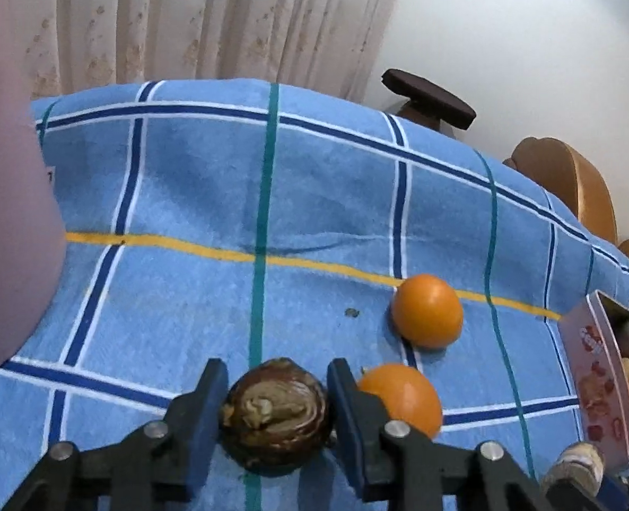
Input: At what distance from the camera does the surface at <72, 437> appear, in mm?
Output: About 78 millimetres
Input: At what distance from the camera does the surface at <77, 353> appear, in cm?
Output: About 10.0 centimetres
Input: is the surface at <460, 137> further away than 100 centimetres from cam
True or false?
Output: True
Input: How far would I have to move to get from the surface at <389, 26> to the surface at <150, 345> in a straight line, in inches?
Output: About 99.9 inches
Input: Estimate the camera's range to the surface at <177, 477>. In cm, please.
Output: About 5.4 centimetres
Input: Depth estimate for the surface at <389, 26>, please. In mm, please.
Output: About 1883 millimetres
